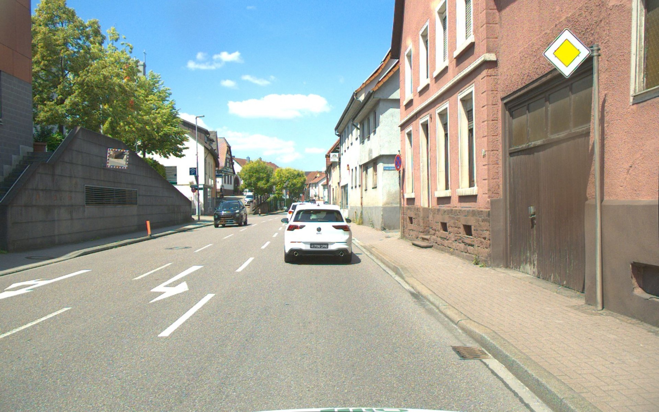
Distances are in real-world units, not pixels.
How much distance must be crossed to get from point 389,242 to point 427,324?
37.3 ft

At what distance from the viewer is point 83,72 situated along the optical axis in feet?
91.4

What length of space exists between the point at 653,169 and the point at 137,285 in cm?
864

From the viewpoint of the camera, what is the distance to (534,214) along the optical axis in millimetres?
9964

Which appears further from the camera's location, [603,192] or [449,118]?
[449,118]

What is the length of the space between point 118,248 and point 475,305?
1555cm

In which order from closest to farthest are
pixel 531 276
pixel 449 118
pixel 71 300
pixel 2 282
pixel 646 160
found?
pixel 646 160 < pixel 71 300 < pixel 531 276 < pixel 2 282 < pixel 449 118

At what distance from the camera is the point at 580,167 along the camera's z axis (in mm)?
8190

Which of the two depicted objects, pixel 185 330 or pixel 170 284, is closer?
pixel 185 330

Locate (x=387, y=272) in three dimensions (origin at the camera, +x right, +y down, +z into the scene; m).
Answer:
(1.16, 1.48, 12.28)

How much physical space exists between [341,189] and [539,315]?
4108 cm

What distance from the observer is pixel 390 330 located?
21.9 ft

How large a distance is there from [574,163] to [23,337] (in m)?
7.76

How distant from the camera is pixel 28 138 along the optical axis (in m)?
21.7

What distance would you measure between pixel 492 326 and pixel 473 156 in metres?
7.27

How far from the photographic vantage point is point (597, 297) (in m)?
7.04

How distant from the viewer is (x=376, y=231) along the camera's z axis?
83.2ft

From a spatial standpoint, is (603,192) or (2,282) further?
(2,282)

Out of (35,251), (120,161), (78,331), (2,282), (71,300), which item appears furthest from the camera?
(120,161)

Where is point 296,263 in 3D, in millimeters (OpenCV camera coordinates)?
(-971, 1448, 13805)

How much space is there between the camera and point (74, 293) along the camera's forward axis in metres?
9.73

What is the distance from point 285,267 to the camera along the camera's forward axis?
42.7ft

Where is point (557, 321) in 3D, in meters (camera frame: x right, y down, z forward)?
(2.55, 1.29, 6.35)
